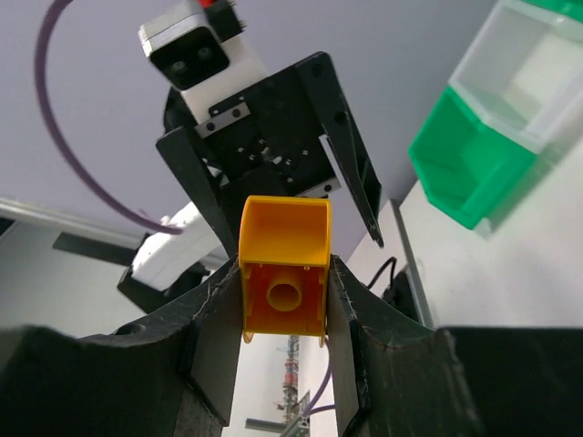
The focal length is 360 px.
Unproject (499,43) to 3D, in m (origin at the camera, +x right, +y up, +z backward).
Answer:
(0.271, 0.234, -0.477)

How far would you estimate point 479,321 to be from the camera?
0.443 metres

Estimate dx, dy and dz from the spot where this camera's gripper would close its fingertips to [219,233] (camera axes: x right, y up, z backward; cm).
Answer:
(-4.5, 0.8, -7.6)

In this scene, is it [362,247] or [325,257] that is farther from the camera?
[362,247]

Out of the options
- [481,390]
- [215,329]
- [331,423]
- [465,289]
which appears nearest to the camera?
[481,390]

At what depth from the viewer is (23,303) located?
2643 millimetres

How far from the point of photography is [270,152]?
0.836 feet

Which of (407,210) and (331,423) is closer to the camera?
(407,210)

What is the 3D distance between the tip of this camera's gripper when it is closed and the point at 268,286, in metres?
0.015

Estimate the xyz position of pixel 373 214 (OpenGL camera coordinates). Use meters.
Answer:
(0.046, 0.001, -0.221)

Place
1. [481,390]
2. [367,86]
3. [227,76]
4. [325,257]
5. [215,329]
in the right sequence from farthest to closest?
1. [367,86]
2. [227,76]
3. [325,257]
4. [215,329]
5. [481,390]

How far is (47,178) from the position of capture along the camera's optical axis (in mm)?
798

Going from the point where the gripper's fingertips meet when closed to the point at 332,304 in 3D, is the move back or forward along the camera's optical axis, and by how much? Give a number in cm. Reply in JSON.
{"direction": "back", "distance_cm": 4.9}

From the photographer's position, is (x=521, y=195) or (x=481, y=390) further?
(x=521, y=195)

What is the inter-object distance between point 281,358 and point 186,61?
2535 millimetres

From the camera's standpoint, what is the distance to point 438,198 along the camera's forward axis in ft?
1.586

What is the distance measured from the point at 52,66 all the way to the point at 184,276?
462 mm

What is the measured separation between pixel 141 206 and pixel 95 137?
0.603 feet

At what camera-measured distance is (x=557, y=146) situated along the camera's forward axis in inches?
15.83

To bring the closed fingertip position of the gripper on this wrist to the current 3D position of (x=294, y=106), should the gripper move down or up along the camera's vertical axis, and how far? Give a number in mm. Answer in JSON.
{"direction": "up", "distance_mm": 92}

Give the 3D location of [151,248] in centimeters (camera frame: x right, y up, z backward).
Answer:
(-18.9, -4.2, -45.8)

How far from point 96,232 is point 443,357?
0.996 meters

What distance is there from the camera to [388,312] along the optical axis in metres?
0.085

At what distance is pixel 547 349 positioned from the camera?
0.104 ft

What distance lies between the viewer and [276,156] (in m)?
0.256

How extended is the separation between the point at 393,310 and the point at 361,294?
0.040 ft
